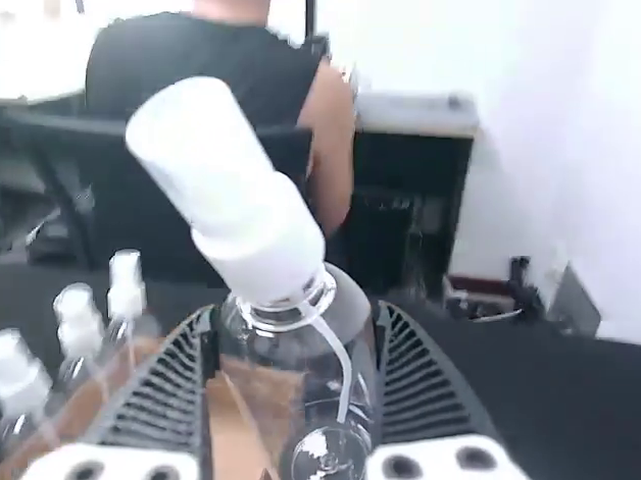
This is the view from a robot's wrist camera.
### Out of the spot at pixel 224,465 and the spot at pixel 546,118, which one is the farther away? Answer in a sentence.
It would be the spot at pixel 546,118.

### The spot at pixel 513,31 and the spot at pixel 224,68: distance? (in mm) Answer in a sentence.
My estimate is 948 mm.

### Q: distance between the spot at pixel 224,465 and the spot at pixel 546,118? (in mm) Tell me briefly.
Looks like 1217 mm.

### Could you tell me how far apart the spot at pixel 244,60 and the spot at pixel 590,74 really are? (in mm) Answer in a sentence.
It's about 848 mm.

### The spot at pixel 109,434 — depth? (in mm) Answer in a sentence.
That's 86 mm.

